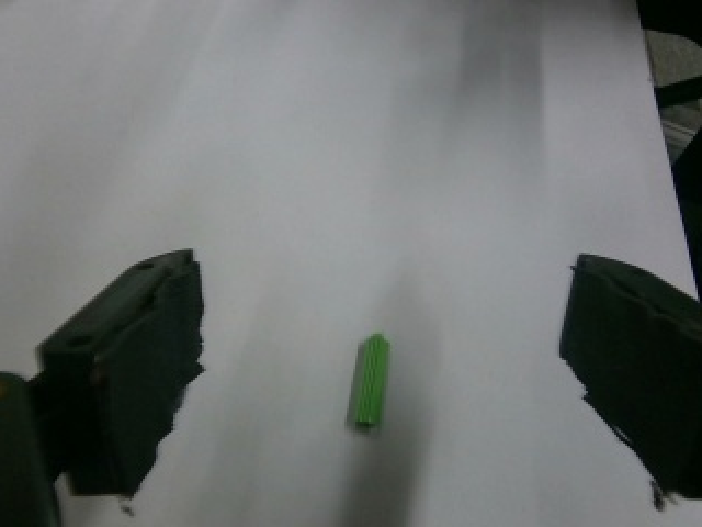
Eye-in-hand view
Checking: how far is the small green ribbed plug from my camera right now? No need to be exact. Tell me briefly.
The small green ribbed plug appears at a camera distance of 134 millimeters.
need distance point (259, 200) to point (628, 178)
No need to be exact. Tell me briefly.
Point (628, 178) lies at a distance from point (259, 200) of about 155 millimeters.
